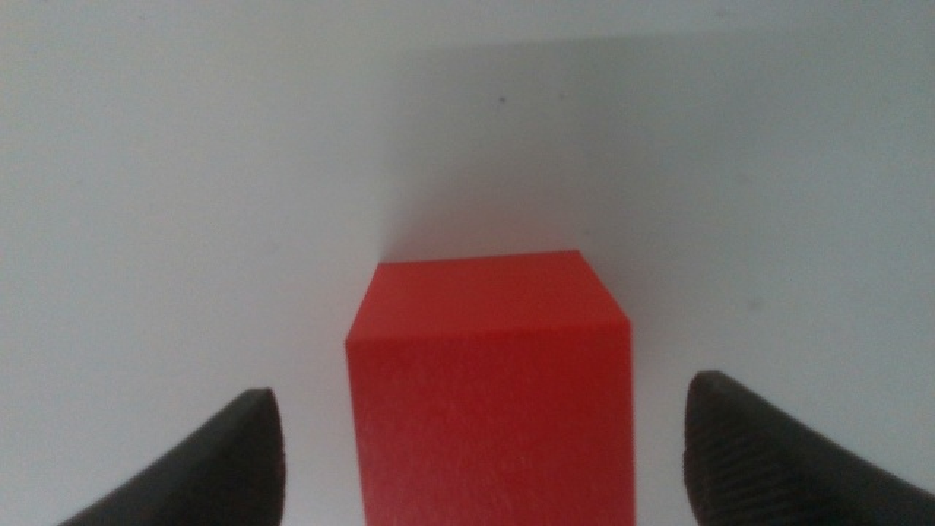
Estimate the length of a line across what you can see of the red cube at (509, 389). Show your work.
Real size ≈ 4.7 cm
Opposite edges: (350, 392), (631, 387)
Apparent size = sqrt((631 - 350)^2 + (392 - 387)^2) = 281 px
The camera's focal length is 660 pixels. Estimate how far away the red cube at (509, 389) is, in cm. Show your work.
Distance = focal length * real size / apparent size = 660 * 4.7 / 281 = 11.0 cm
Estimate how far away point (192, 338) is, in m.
0.169
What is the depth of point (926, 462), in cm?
17.5
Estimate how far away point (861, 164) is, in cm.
15.9
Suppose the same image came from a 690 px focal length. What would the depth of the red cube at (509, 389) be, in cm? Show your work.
Distance = focal length * real size / apparent size = 690 * 4.7 / 281 = 11.5 cm
